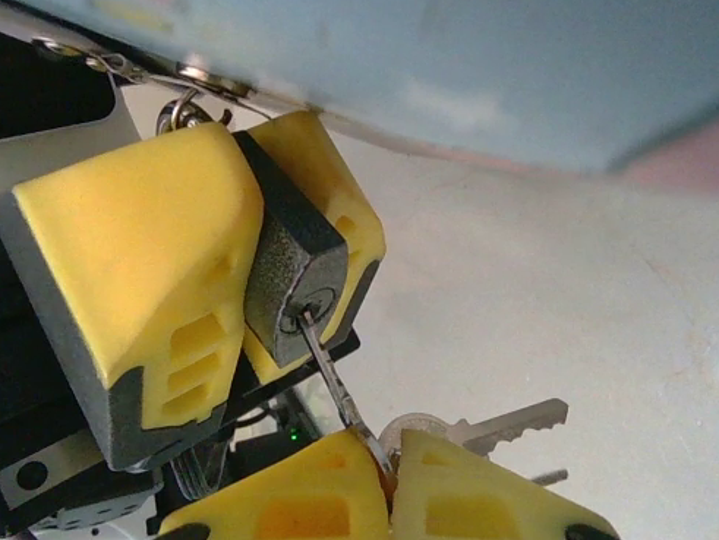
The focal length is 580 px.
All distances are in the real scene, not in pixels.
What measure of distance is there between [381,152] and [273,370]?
190mm

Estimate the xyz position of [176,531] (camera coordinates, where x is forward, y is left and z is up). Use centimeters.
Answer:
(6.4, 2.0, -2.9)

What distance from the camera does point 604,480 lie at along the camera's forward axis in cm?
17.7

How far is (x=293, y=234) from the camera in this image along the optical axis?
0.10 meters

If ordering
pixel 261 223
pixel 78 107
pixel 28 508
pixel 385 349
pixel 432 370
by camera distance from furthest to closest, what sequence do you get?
pixel 385 349 > pixel 432 370 > pixel 78 107 > pixel 28 508 > pixel 261 223

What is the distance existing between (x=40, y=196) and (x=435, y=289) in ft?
0.63

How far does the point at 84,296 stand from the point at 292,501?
45 millimetres

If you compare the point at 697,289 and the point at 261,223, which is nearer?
the point at 261,223

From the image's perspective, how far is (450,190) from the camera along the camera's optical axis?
0.23 m

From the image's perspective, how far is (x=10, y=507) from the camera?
0.13 m

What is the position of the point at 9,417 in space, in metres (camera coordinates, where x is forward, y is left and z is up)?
(0.130, 0.077, -0.033)

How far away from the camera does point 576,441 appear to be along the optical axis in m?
0.19

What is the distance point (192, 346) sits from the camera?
0.11m

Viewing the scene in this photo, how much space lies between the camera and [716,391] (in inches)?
5.28

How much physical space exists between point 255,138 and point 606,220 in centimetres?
10.3

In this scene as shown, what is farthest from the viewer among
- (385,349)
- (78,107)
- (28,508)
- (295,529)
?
(385,349)

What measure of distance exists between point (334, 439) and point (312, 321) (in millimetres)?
27

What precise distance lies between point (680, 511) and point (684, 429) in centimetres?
2.4

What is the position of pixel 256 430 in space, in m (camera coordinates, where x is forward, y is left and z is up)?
(0.603, 0.106, -0.166)

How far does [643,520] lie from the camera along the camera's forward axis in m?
0.16

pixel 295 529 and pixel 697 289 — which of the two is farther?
pixel 697 289

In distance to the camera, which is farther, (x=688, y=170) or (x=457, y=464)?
(x=688, y=170)

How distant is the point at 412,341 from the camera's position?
295 mm
